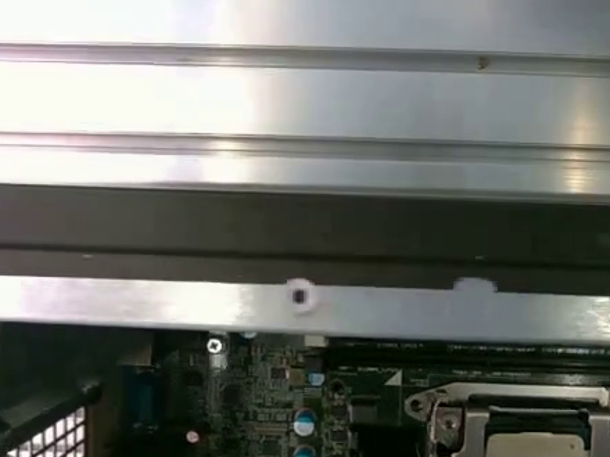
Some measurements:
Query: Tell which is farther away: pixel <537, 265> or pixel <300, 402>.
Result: pixel <300, 402>
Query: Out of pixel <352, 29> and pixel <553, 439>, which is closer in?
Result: pixel <553, 439>
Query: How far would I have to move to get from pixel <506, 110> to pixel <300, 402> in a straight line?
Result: 155 mm
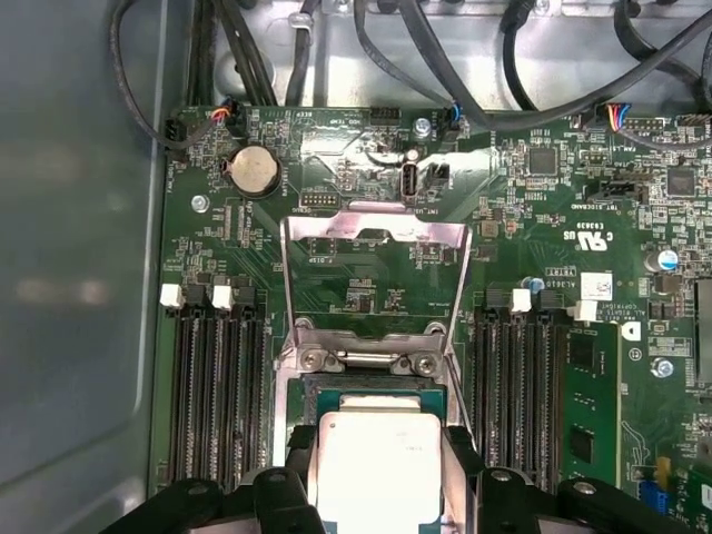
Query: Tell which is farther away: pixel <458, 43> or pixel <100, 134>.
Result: pixel <458, 43>
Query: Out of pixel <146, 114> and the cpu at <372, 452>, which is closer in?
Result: the cpu at <372, 452>
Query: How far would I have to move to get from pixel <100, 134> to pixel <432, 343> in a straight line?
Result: 144 mm
